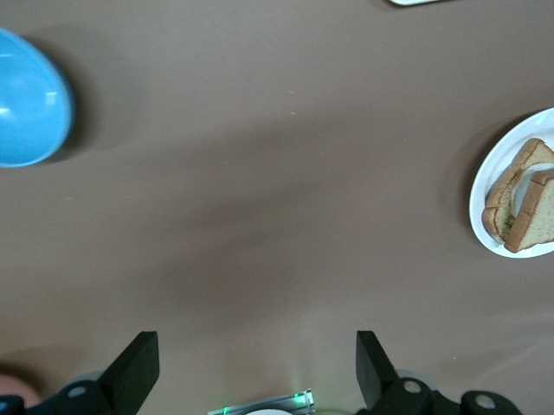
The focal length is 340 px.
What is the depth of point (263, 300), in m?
0.521
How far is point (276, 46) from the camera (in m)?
0.387
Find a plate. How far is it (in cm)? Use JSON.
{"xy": [35, 97], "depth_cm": 37.1}
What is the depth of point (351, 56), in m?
0.401
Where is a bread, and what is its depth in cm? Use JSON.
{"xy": [533, 225], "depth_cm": 43.2}
